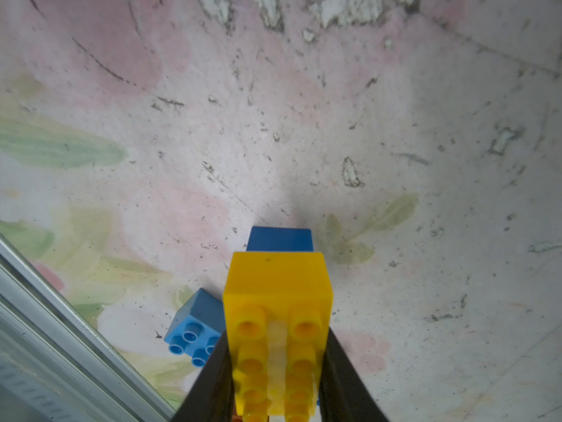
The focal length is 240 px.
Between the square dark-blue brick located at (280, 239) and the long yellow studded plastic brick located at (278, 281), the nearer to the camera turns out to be the long yellow studded plastic brick.
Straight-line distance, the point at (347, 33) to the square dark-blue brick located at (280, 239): eight centimetres.
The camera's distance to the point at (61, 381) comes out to twenty centimetres.
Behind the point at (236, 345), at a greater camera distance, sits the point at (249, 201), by four centimetres.
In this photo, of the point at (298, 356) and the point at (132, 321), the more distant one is the point at (132, 321).
